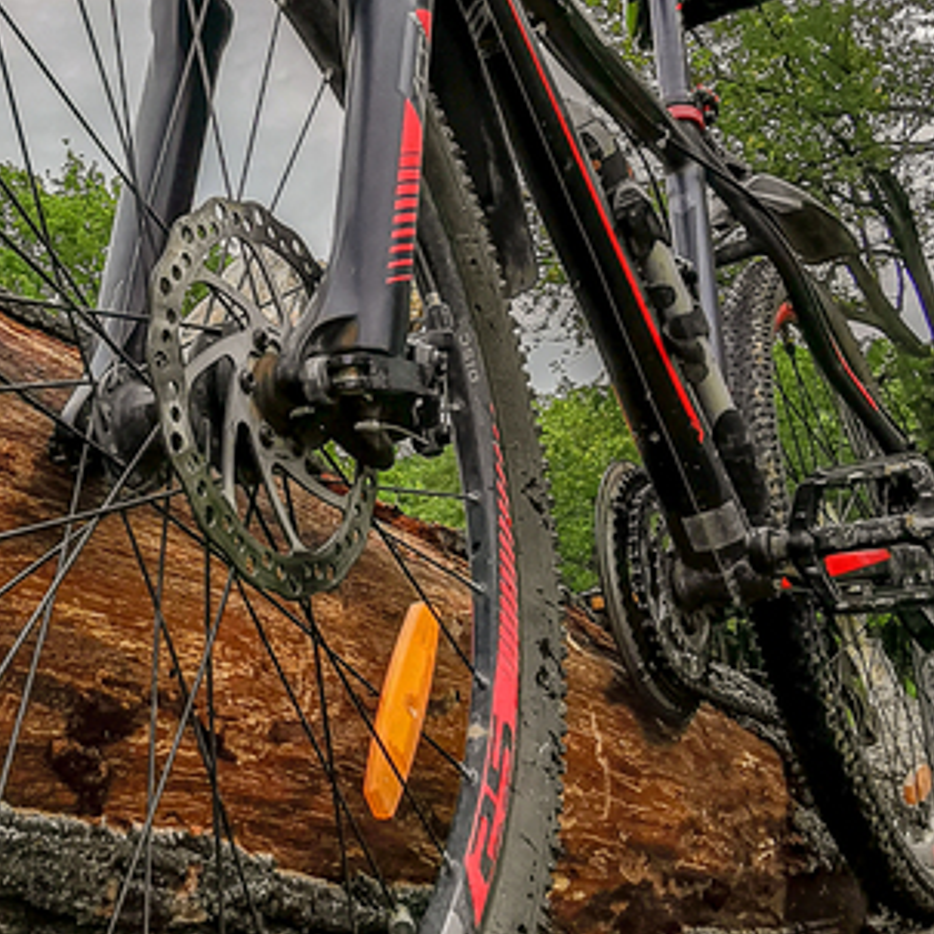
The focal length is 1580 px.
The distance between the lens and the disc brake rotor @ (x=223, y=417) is 58.8 cm.
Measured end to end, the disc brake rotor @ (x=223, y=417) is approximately 15.5 cm.
